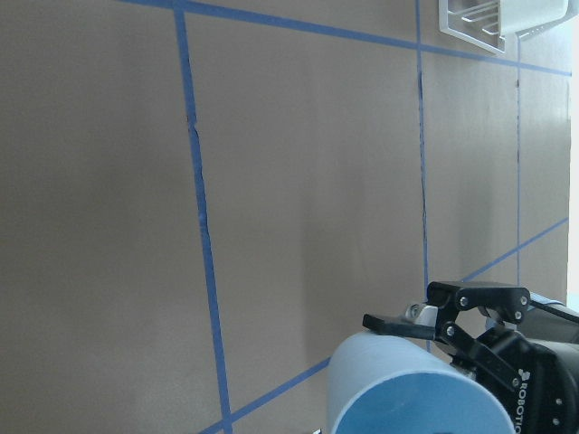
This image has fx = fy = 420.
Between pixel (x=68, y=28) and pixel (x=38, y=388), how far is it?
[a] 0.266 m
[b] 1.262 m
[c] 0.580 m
[a] 0.266 m
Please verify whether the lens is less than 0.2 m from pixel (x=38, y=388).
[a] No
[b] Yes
[a] No
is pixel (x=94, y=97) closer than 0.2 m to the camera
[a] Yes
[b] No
[b] No
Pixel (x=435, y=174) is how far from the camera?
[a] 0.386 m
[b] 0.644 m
[b] 0.644 m
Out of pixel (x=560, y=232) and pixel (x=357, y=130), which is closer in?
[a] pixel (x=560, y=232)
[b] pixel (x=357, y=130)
[b] pixel (x=357, y=130)
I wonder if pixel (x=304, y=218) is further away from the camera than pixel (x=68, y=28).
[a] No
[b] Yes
[b] Yes
